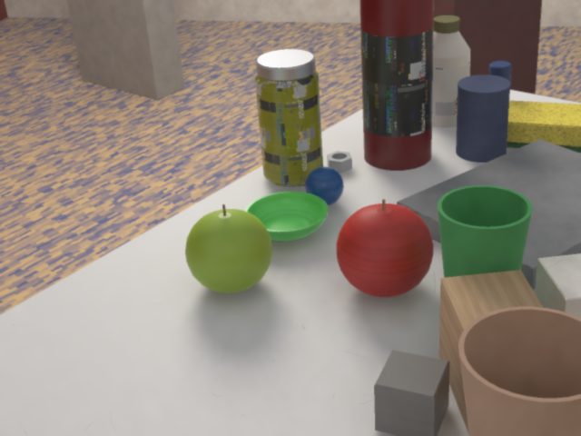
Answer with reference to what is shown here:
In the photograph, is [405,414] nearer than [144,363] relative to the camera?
Yes

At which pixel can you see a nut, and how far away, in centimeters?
[339,161], 94.3 centimeters

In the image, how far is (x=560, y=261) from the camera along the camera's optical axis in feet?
2.15

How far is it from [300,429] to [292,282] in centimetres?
18.7

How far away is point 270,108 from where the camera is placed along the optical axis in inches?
34.73

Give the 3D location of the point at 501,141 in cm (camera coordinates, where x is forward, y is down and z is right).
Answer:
(94.2, -8.4, 23.0)

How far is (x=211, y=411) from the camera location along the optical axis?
62.0 cm

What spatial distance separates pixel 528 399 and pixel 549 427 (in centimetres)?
2.3

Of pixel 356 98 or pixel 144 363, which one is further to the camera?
pixel 356 98

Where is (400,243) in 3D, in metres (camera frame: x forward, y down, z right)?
(0.689, 0.021, 0.088)

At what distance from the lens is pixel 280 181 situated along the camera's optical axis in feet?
3.02

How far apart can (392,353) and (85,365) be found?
245 mm

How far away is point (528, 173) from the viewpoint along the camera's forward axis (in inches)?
34.24

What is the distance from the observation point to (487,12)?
233.7 centimetres

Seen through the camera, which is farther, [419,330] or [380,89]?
[380,89]

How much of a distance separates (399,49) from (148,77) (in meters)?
2.78

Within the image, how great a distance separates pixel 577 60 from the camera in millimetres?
3656

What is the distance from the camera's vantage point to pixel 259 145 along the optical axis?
10.139 feet

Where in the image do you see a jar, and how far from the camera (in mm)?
(289, 116), 880 mm
